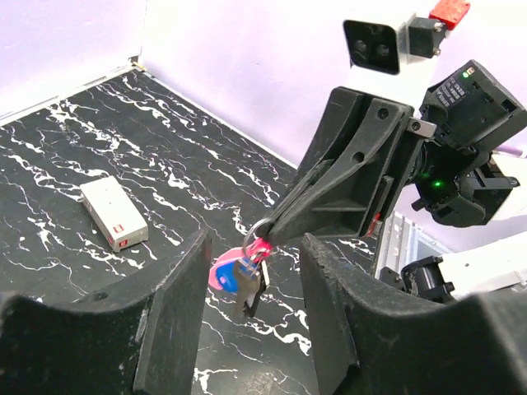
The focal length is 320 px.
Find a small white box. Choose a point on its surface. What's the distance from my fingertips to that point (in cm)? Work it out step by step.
Where the fingertips would meet: at (253, 240), depth ~ 14.9 cm
Small white box: at (114, 213), depth ~ 47.9 cm
Ahead = object depth - fingertip depth = 47.9 - 14.9 = 33.0 cm
Right of the fingertips ~ -21.2 cm
Down from the fingertips ~ 0.2 cm
Distance = sqrt(ahead**2 + right**2 + down**2) = sqrt(33.0**2 + (-21.2)**2 + 0.2**2) = 39.2 cm
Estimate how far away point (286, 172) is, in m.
0.749
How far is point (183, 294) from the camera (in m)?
0.098
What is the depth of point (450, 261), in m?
0.484
